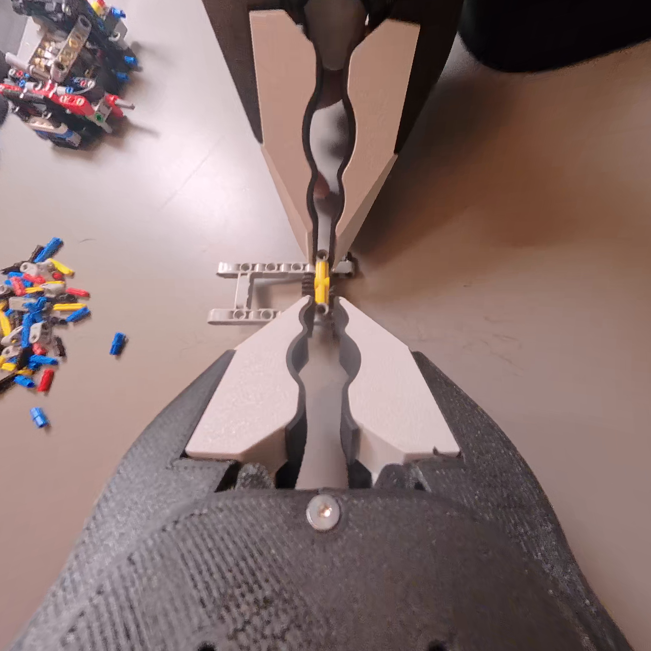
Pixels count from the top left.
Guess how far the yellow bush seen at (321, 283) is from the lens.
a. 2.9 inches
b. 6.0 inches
b
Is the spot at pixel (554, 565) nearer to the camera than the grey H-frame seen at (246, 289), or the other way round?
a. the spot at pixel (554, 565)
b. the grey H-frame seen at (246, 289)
a
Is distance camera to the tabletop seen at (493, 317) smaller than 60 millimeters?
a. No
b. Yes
a
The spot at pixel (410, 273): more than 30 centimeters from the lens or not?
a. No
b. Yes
a
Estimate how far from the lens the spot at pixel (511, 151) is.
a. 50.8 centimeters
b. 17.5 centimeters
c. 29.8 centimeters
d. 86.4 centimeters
b
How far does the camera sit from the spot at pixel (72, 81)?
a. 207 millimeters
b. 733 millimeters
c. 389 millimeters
a
